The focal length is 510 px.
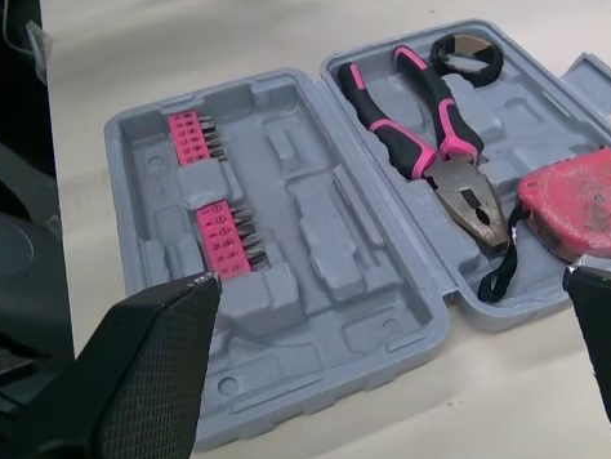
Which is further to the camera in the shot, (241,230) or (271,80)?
(271,80)

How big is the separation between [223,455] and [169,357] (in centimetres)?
13.3

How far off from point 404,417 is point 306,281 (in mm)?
71

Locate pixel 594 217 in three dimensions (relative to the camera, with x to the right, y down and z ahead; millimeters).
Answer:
(130, -6, 215)

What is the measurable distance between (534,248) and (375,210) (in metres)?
0.08

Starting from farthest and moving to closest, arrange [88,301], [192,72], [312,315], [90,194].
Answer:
[192,72] → [90,194] → [88,301] → [312,315]

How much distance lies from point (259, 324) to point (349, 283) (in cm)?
4.2

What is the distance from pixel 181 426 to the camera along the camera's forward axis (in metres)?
0.08

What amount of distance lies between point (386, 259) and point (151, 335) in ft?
0.54

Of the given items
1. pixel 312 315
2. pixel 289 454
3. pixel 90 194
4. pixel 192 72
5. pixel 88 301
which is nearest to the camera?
pixel 289 454

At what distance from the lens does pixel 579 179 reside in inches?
9.10

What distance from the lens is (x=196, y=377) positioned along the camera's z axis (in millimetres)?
88

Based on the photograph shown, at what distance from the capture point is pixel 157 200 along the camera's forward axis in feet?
0.88

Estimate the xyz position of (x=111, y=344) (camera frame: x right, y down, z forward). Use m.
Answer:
(-0.026, 0.015, 0.069)

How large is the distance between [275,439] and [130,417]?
140 mm

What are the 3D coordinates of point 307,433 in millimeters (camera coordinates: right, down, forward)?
(1, 78, 191)

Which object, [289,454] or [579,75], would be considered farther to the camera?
[579,75]

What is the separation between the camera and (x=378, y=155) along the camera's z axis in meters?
0.26

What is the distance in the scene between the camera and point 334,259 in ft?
0.74

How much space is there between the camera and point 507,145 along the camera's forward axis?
26.2 centimetres

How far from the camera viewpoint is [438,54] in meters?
0.31

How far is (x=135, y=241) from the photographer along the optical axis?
243 millimetres

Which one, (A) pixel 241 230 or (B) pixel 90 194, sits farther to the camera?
(B) pixel 90 194
